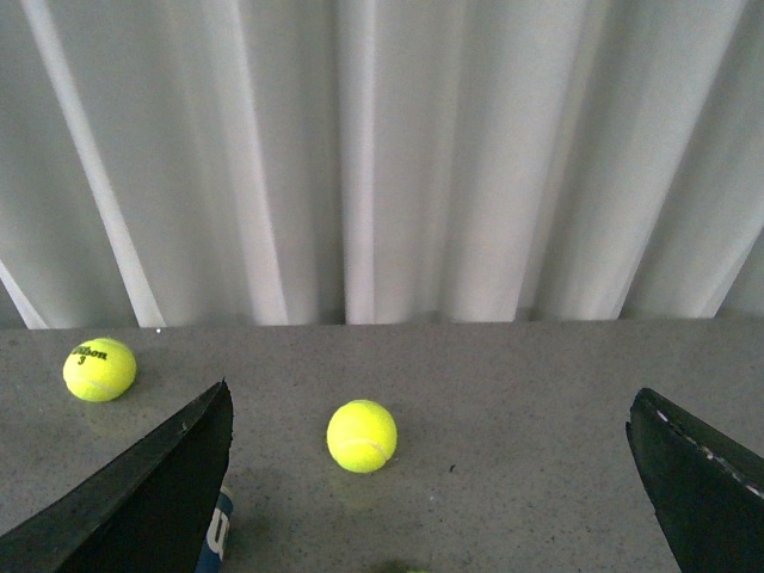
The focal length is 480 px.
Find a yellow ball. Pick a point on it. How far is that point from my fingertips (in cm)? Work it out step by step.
Where the fingertips would meet: pixel (419, 399), depth ≈ 10.0 cm
Yellow ball: pixel (362, 435), depth ≈ 42.4 cm
Forward = object depth - fingertip depth = 42.4 - 10.0 = 32.4 cm
Right of the fingertips ≈ -2.6 cm
Down from the fingertips ≈ 10.5 cm
Distance = √(forward² + right² + down²) = √(32.4² + (-2.6)² + 10.5²) = 34.2 cm
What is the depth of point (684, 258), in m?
0.622
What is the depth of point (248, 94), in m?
0.447
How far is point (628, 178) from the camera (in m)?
0.553
